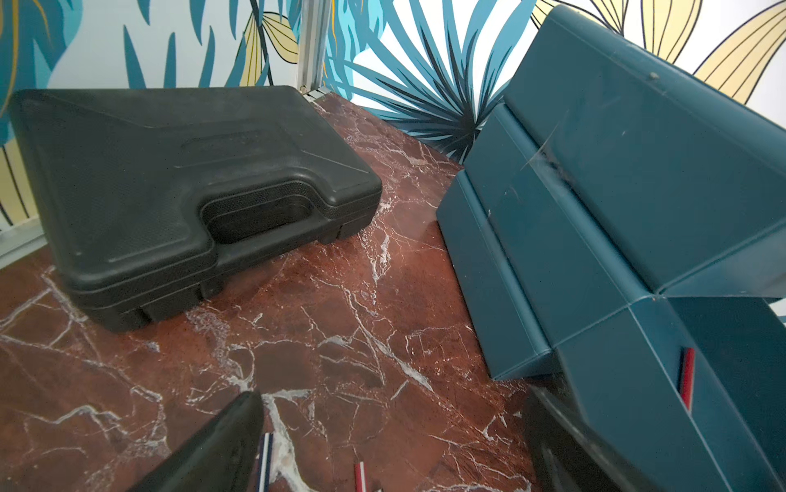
Where's the black case located at (184, 183) relative to the claw, left or right? Tell me briefly.
Horizontally, the black case located at (184, 183) is offset from the gripper to the left.
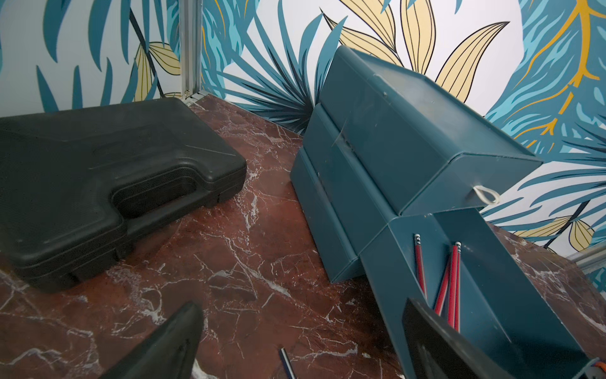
Where's the black case located at (106, 171) relative to the claw, left or right? Tell me briefly.
Horizontally, the black case located at (106, 171) is offset from the gripper to the left.
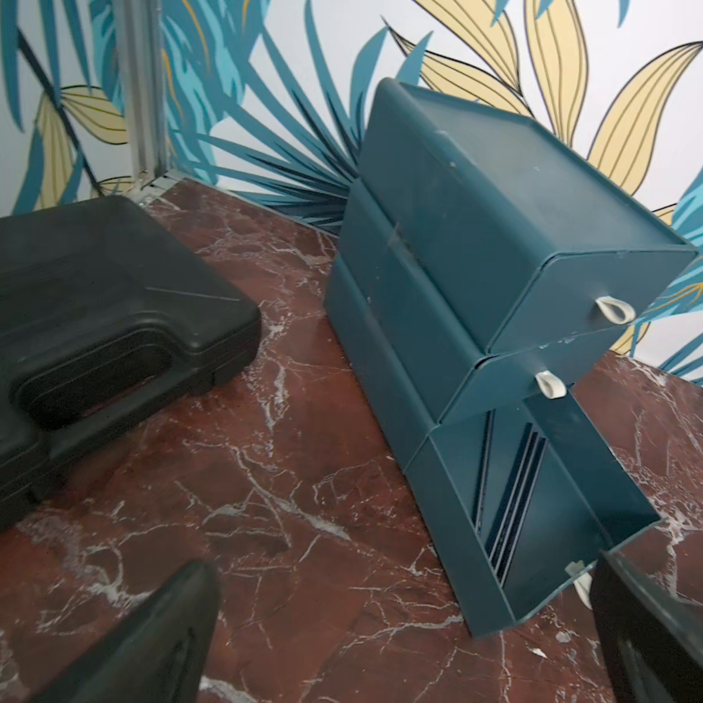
Where's the drawer located at (528, 238) relative to the claw, left or right? Tell me briefly.
Horizontally, the drawer located at (528, 238) is offset from the gripper to the right.
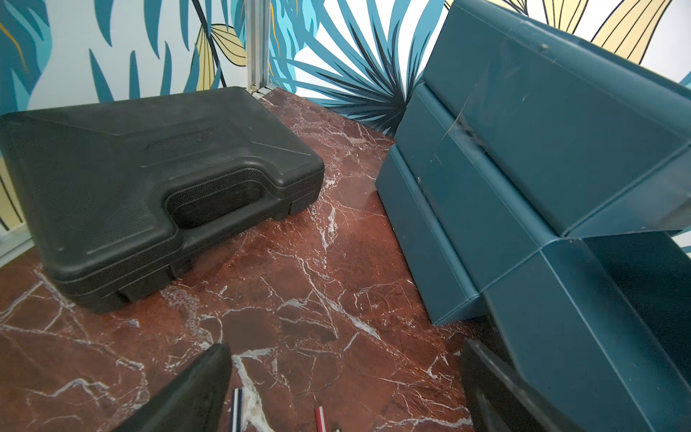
Where's the black case located at (142, 179) relative to the claw, left or right? Tell me briefly.
Horizontally, the black case located at (142, 179) is offset from the gripper to the left.
